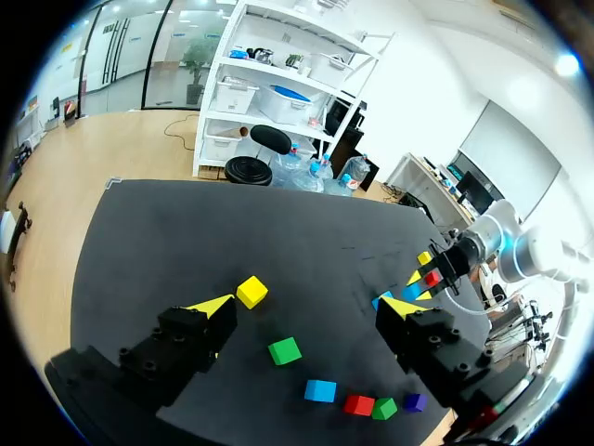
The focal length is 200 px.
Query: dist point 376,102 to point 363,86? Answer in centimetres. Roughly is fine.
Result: 93 centimetres
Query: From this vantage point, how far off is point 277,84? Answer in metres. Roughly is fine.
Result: Maybe 1.41 metres.
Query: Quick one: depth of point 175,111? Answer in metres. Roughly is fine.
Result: Around 2.14 metres.
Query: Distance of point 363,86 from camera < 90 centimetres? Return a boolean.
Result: False
